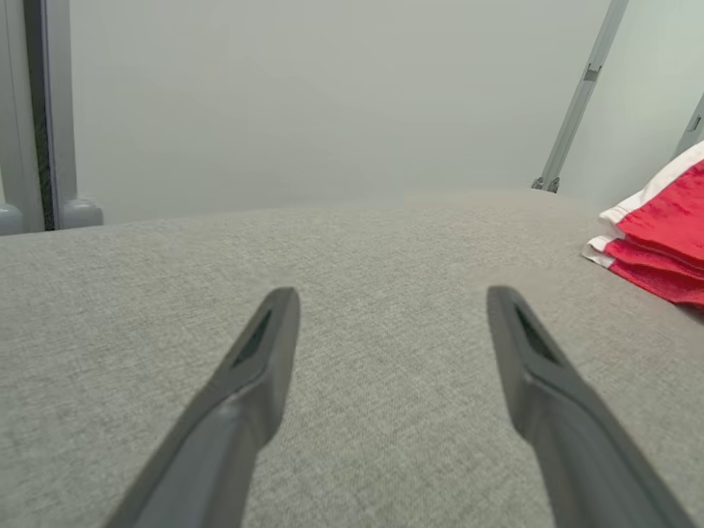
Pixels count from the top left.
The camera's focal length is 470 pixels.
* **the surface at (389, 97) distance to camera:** 71.4 centimeters
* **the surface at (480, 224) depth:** 37.4 centimeters
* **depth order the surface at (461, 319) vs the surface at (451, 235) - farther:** the surface at (451, 235)
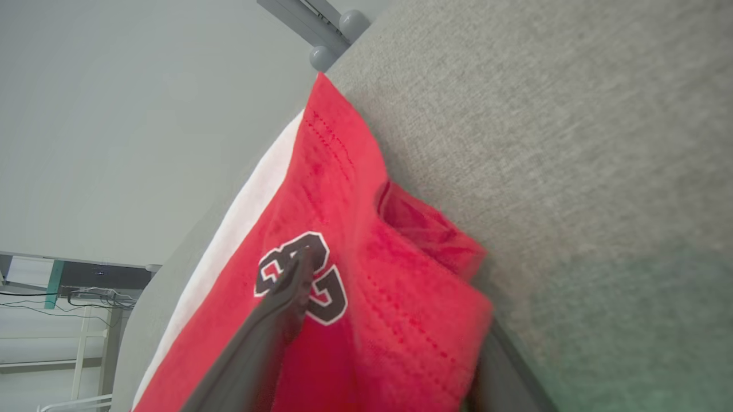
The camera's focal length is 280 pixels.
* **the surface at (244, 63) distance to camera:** 45.6 centimeters
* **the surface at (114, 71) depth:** 41.8 centimeters
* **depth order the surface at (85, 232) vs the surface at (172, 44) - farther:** the surface at (85, 232)
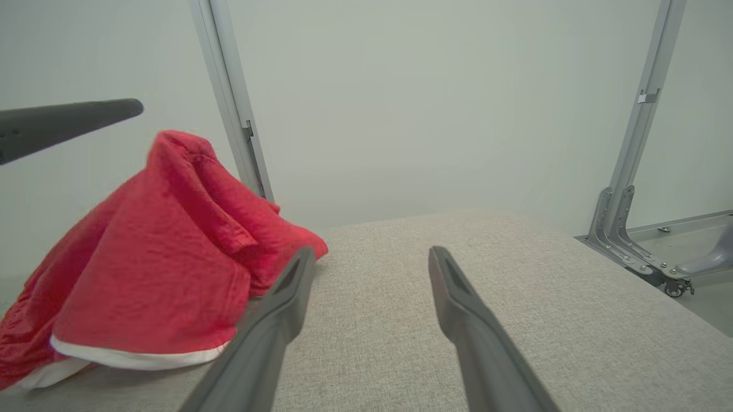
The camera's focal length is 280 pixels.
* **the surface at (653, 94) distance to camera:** 66.5 centimeters
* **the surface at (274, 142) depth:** 64.3 centimeters
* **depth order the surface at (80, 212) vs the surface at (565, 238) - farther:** the surface at (80, 212)
